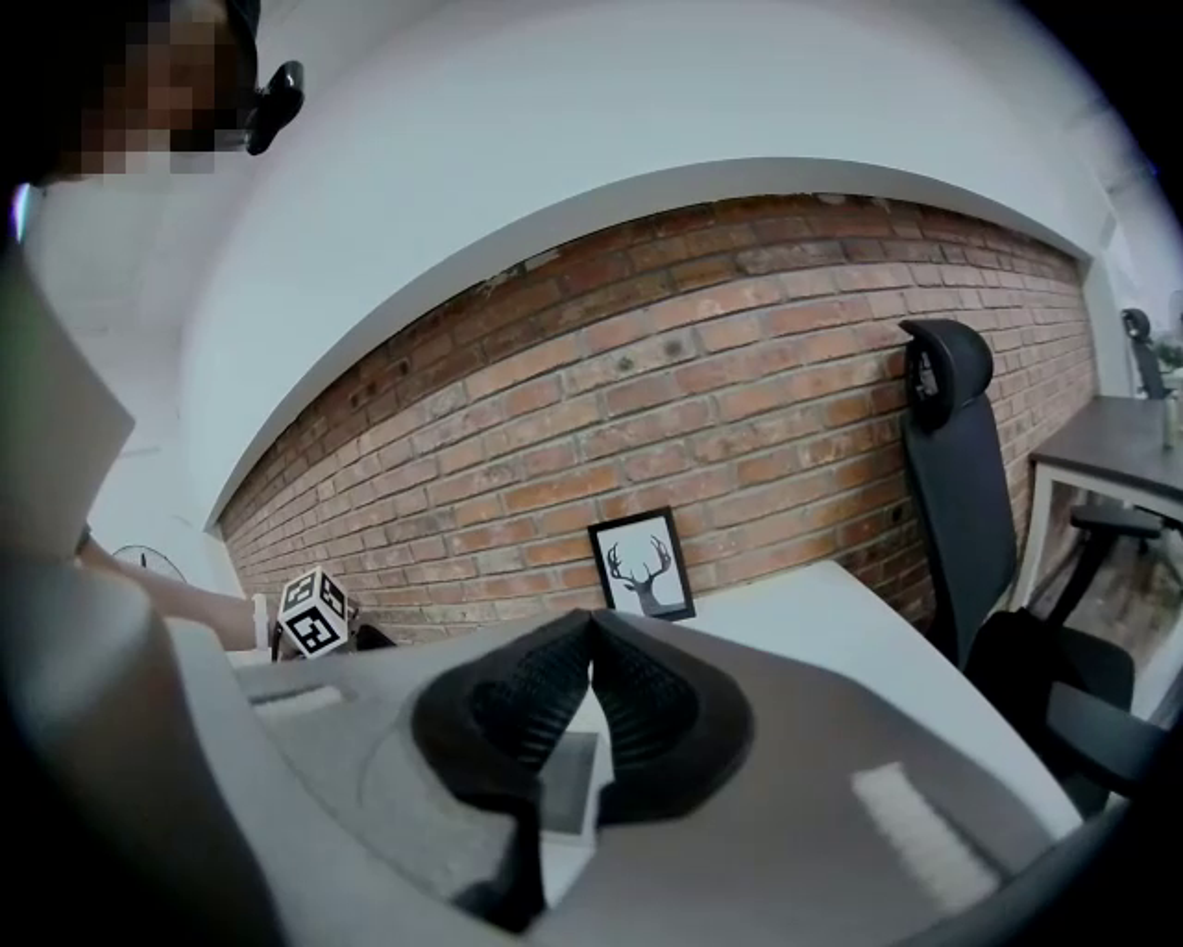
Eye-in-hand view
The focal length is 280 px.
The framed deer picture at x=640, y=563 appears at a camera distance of 47.3cm.
